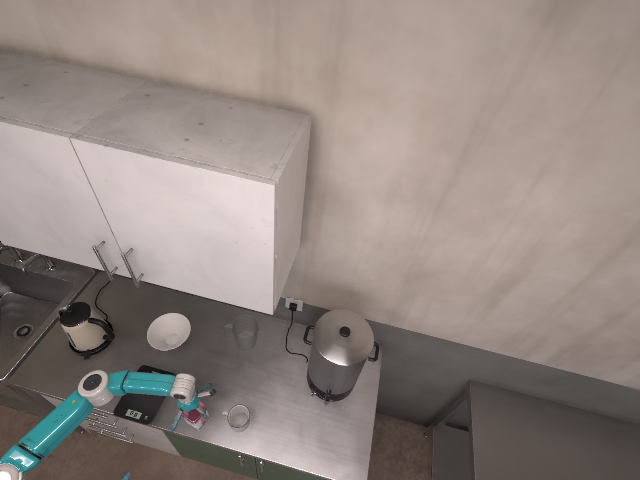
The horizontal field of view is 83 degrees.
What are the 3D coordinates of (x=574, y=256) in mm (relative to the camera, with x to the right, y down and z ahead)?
(817, 53, 1159)

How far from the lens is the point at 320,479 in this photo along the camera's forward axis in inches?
64.52

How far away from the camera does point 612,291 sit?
1225 mm

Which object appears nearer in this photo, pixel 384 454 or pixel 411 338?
pixel 411 338

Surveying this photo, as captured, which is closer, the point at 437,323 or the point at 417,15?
the point at 417,15

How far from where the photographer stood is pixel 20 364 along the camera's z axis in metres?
1.60

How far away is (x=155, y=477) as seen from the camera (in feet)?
6.88

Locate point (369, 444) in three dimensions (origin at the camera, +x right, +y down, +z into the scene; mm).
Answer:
(206, 850, 1501)

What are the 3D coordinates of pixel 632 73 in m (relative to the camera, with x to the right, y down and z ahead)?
(0.675, -0.360, 0.780)

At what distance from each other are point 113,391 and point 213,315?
642 millimetres

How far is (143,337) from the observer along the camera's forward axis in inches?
67.44

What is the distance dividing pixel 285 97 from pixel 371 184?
36.7 centimetres

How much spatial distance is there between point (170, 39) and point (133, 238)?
560 mm

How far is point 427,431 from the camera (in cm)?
233.3

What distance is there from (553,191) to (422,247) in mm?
428

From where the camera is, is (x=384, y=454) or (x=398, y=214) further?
(x=384, y=454)

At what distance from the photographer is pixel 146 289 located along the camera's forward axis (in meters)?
1.89

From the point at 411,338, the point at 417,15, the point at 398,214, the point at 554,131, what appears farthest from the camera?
the point at 411,338

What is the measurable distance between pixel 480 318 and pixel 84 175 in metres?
1.47

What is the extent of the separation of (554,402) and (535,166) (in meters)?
1.45

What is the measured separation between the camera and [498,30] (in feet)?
2.56

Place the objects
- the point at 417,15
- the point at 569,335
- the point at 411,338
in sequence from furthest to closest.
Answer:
the point at 411,338 → the point at 569,335 → the point at 417,15

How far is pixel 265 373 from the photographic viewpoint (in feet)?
5.44
